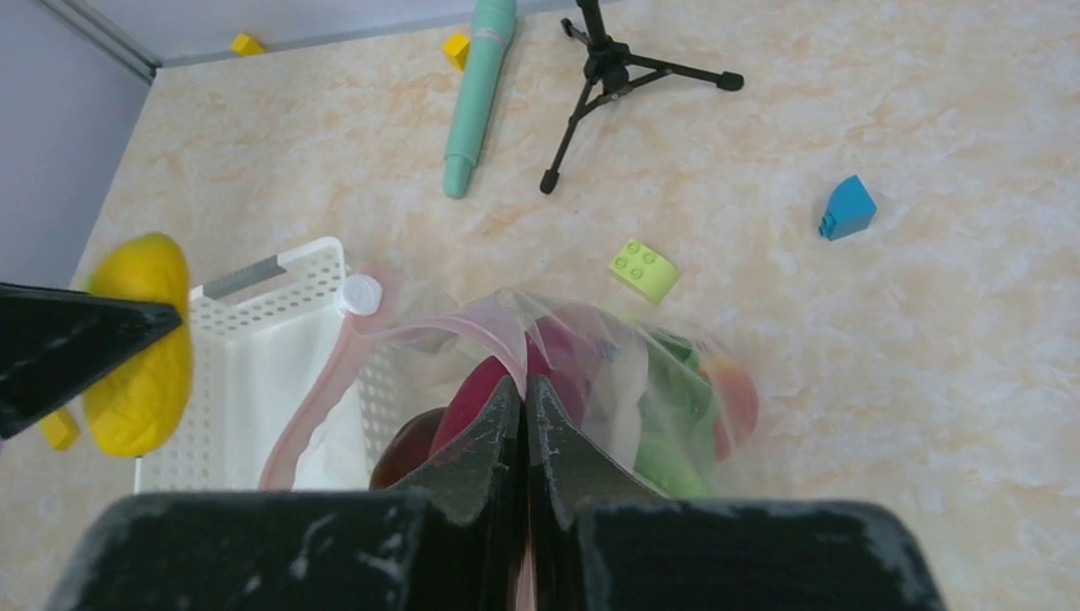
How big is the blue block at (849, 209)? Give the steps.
Actual span ≈ 4.4 cm
Edge pixels: (832, 240), (863, 186)
Span in the image = sqrt((863 - 832)^2 + (240 - 186)^2) = 62 px
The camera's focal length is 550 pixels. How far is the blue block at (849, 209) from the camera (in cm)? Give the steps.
Distance = focal length * actual span / span in the image = 550 * 4.4 / 62 = 39.0 cm
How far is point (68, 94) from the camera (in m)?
0.721
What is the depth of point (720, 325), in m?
0.428
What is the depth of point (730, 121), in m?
0.483
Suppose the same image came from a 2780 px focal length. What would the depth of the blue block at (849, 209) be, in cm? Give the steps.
Distance = focal length * actual span / span in the image = 2780 * 4.4 / 62 = 197.3 cm
